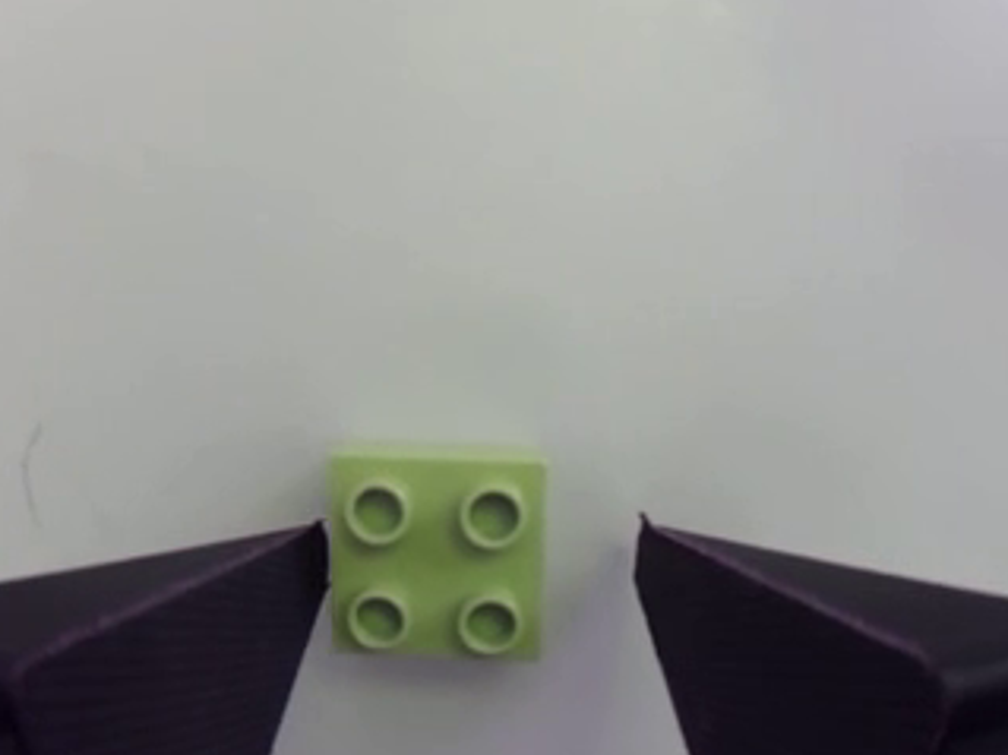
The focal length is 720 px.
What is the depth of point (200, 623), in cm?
6.6
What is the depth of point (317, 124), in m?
0.121
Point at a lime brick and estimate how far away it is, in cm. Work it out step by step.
Location: (440, 563)
Edge pixels: (331, 549), (546, 555)
Size in the image = √((546 - 331)² + (555 - 549)²) = 215 px
Actual size ≈ 3.2 cm
Depth = focal length · actual size / size in the image = 720 · 3.2 / 215 = 10.7 cm
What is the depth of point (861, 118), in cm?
12.0
